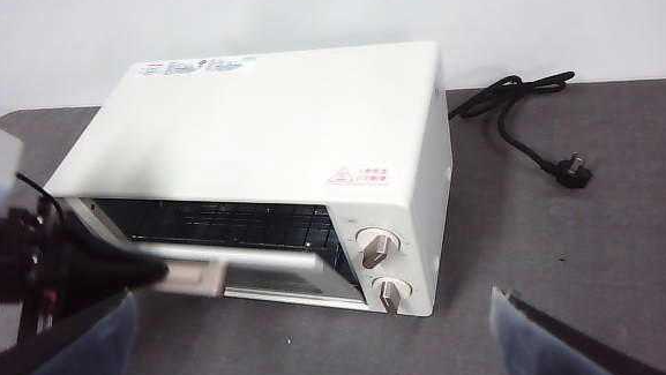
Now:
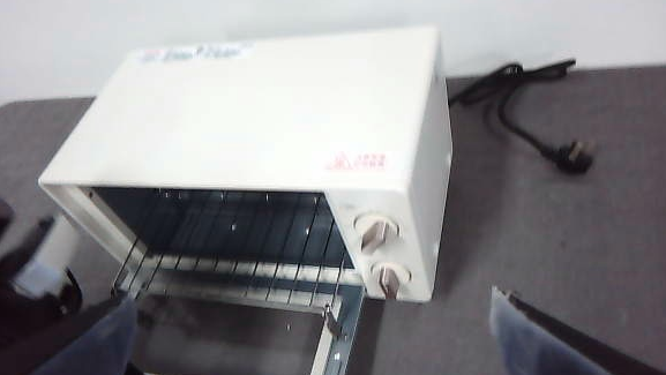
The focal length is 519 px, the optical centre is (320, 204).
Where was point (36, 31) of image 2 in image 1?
[38, 41]
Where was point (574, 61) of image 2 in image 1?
[572, 74]
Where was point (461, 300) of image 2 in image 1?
[461, 314]
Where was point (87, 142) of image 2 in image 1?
[88, 154]
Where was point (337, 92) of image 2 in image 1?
[339, 107]
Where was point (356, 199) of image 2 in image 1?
[357, 212]
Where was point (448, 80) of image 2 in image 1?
[448, 92]
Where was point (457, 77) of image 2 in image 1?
[457, 90]
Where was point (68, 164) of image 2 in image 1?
[72, 175]
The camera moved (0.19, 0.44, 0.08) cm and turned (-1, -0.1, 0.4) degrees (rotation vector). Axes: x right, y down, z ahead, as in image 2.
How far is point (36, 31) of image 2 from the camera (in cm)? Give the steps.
Match in image 1: (38, 41)
Lens distortion: small
Without the rotation = (38, 41) rotated by (1, 0.1, -0.4) degrees = (36, 33)
Disparity in y = 33 - 31 = 2 px, too small to triangulate
Estimated depth: about 86.4 cm
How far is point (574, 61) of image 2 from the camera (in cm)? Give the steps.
Match in image 1: (572, 74)
Lens distortion: small
Without the rotation = (572, 74) rotated by (1, 0.1, -0.4) degrees = (573, 62)
Disparity in x = 573 - 574 = -1 px, too small to triangulate
Estimated depth: about 65.9 cm
